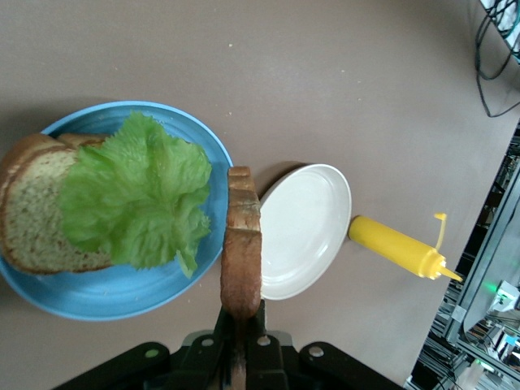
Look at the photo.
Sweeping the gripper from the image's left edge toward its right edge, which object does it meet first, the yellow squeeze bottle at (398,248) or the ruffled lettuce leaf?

the ruffled lettuce leaf

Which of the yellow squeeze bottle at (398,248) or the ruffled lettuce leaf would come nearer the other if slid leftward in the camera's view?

the yellow squeeze bottle

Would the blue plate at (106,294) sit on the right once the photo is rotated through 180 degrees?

yes

